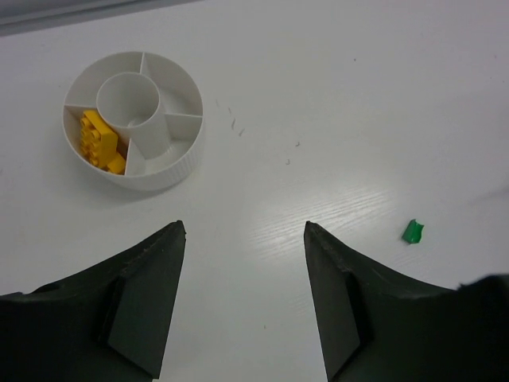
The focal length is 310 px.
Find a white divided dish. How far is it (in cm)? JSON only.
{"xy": [147, 99], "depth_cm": 35.1}
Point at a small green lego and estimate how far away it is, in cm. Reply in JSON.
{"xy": [412, 235], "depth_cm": 42.7}
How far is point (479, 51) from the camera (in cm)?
53.0
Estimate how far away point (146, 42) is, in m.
0.46
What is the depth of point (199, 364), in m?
0.37
